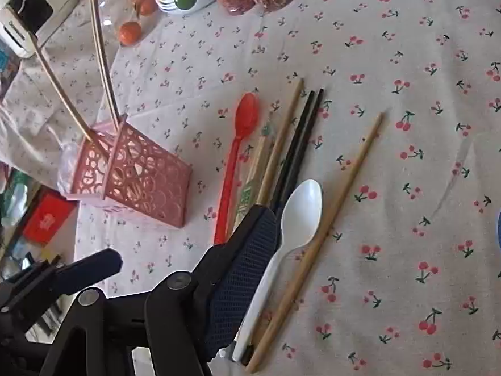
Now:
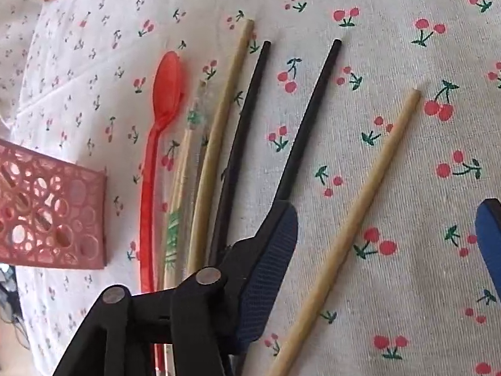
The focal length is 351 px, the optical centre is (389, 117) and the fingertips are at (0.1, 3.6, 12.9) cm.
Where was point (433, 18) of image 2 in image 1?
[404, 79]
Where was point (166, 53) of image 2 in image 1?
[245, 94]
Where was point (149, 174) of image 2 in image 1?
[231, 164]
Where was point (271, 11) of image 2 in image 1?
[314, 74]
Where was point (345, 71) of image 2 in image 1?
[355, 107]
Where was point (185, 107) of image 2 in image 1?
[258, 126]
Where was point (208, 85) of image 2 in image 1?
[275, 114]
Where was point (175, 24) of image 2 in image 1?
[250, 77]
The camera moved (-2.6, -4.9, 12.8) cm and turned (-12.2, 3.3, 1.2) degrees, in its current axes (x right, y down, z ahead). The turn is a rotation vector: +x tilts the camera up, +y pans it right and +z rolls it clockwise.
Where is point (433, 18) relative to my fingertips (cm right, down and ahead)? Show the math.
In image 1: (404, 79)
Lens distortion: small
Without the rotation = (404, 79) rotated by (12.2, -3.3, -1.2) degrees = (382, 0)
Parallax in x = 382 − 433 = -51 px
Pixels from centre = 382 − 389 = -7 px
Depth = (focal length × move right − pixels from centre × move ahead) ÷ parallax = (351 × (-2.6) − (-7) × 12.8) ÷ (-51) = (-912.6 − (-89.6)) ÷ (-51) = -823 ÷ (-51) = 16.1 cm
Right of the camera ≈ 2.1 cm
Down from the camera ≈ -4.7 cm
Offset = (right, down, depth) − fingertips = (2.1, -4.7, 16.1) − (0.1, 3.6, 12.9) = (2.0, -8.3, 3.2) cm
Between the fingers? no
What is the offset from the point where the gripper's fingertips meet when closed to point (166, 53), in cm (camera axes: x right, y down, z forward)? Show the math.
In image 1: (245, 94)
Lens distortion: too large to triangulate
Estimated depth ≈ 18.0 cm
Right of the camera ≈ -13.6 cm
Down from the camera ≈ -3.9 cm
Offset = (right, down, depth) − fingertips = (-13.6, -3.9, 18.0) − (0.1, 3.6, 12.9) = (-13.7, -7.5, 5.1) cm
Between the fingers? no
